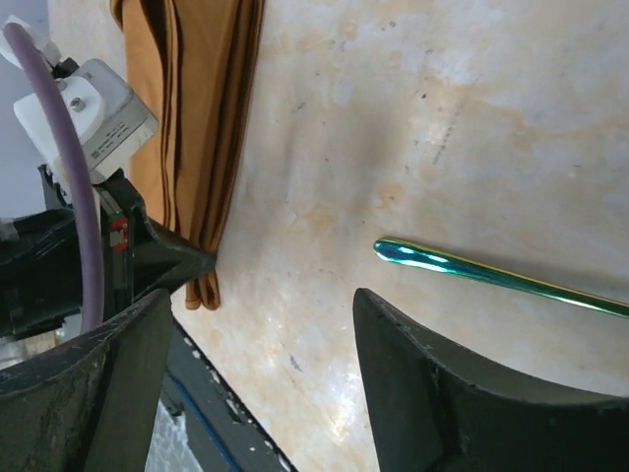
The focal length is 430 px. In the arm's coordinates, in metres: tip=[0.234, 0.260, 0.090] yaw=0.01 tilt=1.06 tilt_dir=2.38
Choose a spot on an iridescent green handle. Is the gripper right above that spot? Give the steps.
Iridescent green handle: at (403, 252)
Where the gripper would land: (395, 262)
Error right in the picture ≈ 0.003 m
Error up in the picture ≈ 0.005 m
Picture right, in the arm's axes = (cos(yaw), sin(yaw)) = (cos(0.01), sin(0.01)) = (1.000, 0.010)
Picture up, in the arm's axes = (-sin(yaw), cos(yaw)) = (-0.010, 1.000)
Move = error right × picture right + error up × picture up = 0.003 × (1.000, 0.010) + 0.005 × (-0.010, 1.000) = (0.003, 0.005) m
New position = tip + move = (0.234, 0.260) + (0.003, 0.005) = (0.237, 0.265) m
Length of the move = √(0.003² + 0.005²) = 0.006 m
Lined up (within 0.02 m)? 0.006 < 0.02, so yes
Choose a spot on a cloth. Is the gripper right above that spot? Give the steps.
Cloth: at (191, 35)
Where the gripper would land: (395, 262)
Error right in the picture ≈ -0.173 m
Error up in the picture ≈ 0.126 m
Picture right, in the arm's axes = (cos(yaw), sin(yaw)) = (cos(0.01), sin(0.01)) = (1.000, 0.010)
Picture up, in the arm's axes = (-sin(yaw), cos(yaw)) = (-0.010, 1.000)
Move = error right × picture right + error up × picture up = -0.173 × (1.000, 0.010) + 0.126 × (-0.010, 1.000) = (-0.174, 0.124) m
New position = tip + move = (0.234, 0.260) + (-0.174, 0.124) = (0.060, 0.384) m
Length of the move = √((-0.174)² + 0.124²) = 0.214 m
Lined up (within 0.02 m)? 0.214 ≥ 0.02, so no
